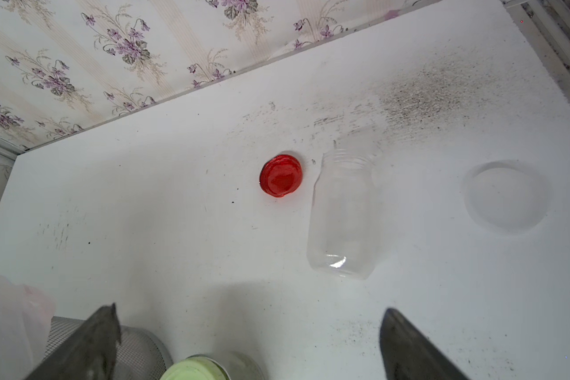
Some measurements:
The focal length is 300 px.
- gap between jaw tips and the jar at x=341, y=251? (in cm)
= 29.9
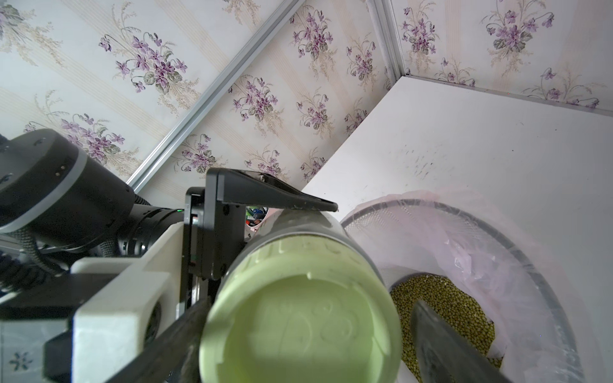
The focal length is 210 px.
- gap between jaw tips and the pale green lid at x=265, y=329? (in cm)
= 2.1
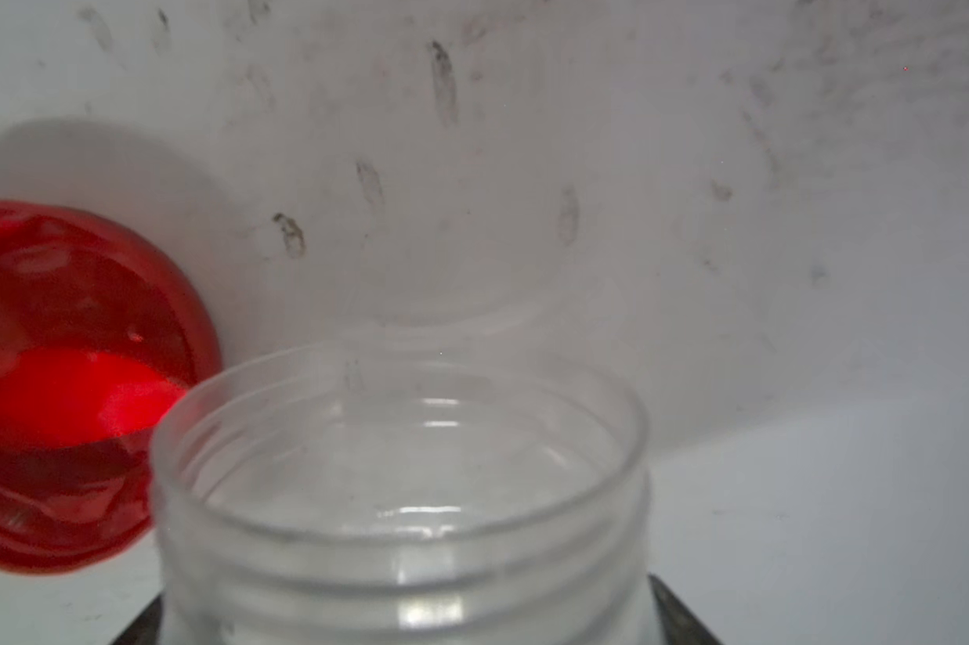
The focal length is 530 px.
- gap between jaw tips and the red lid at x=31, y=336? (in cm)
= 8.8
